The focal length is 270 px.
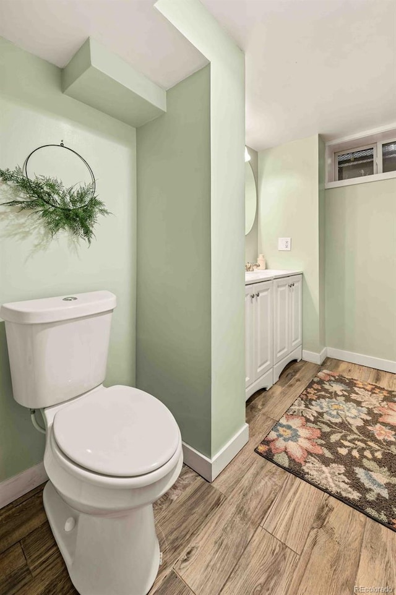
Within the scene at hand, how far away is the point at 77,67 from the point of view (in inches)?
46.5

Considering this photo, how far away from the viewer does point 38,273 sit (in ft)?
4.07

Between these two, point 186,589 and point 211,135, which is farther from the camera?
point 211,135

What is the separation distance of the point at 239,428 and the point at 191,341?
0.59 metres

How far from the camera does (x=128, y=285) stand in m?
1.59

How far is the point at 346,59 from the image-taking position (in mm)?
1493

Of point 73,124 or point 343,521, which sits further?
point 73,124

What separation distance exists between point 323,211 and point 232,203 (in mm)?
1681

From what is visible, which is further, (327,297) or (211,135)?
(327,297)

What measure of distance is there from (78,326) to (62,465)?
1.66 ft

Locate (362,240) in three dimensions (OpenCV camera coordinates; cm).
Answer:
(151, -52, 246)

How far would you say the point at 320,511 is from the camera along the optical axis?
1133 mm

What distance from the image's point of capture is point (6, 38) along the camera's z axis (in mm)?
1112

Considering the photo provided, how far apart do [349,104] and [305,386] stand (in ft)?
7.03

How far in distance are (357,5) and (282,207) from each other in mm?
1511

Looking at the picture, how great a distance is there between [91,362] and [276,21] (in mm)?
1764

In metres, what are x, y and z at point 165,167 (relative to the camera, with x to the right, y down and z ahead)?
(-0.17, -0.68, 1.41)

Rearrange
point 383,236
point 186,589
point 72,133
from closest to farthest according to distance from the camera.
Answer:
point 186,589, point 72,133, point 383,236

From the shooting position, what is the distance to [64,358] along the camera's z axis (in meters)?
1.09

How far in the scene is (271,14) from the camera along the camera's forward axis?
119cm

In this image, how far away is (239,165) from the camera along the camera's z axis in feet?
4.56

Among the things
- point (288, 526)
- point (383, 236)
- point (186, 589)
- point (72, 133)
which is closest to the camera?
point (186, 589)

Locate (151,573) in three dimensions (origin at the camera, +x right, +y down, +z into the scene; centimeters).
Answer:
(-15, 91, 89)
